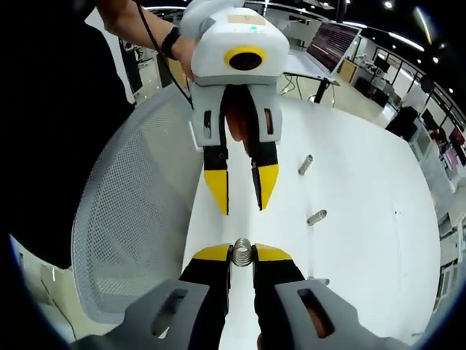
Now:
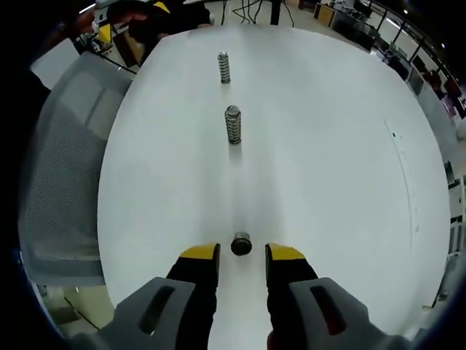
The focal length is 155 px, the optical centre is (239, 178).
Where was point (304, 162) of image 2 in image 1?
[343, 237]
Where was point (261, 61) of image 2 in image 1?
[321, 154]
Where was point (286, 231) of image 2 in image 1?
[330, 276]
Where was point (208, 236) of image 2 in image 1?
hidden
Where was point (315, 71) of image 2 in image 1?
[353, 165]
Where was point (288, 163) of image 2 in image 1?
[335, 238]
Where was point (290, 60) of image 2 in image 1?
[338, 154]
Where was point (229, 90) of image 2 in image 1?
[304, 181]
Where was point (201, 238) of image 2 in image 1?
hidden
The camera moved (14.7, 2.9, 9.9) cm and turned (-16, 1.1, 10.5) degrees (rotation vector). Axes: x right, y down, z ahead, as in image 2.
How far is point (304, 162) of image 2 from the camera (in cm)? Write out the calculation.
Same point in image 1: (343, 237)
Lens distortion: too large to triangulate
Depth ≈ 18.1 cm
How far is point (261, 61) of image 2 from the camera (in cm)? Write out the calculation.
Same point in image 1: (321, 154)
Lens distortion: too large to triangulate
Depth ≈ 24.3 cm
